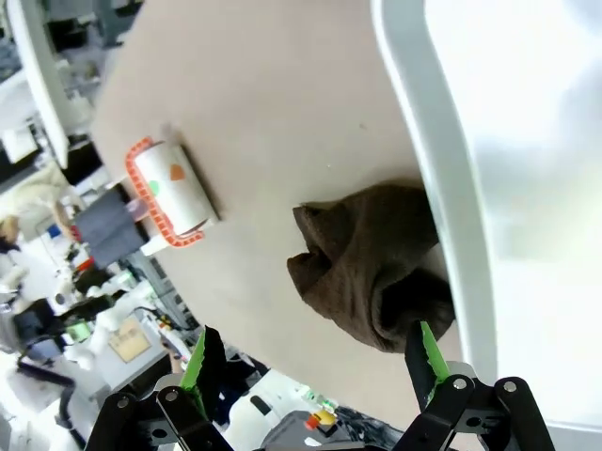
the cloth @ <372, 264> camera distance: 0.20 m.
point <383, 411> minus point <412, 83> depth: 0.26 m.
depth reading for point <171, 392>: 0.09 m.
d(the cloth @ <372, 264>, point <312, 230>): 0.08 m.
